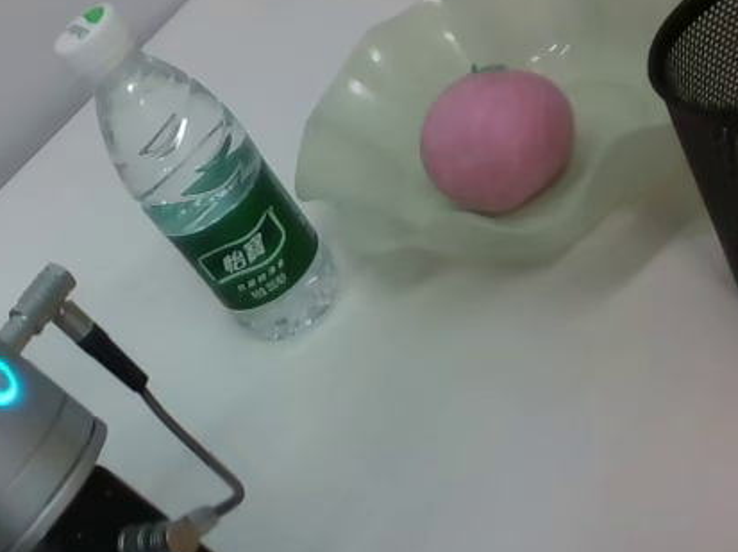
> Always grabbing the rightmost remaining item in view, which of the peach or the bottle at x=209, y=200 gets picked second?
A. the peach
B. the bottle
B.
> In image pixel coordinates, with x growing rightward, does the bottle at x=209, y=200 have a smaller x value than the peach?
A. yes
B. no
A.
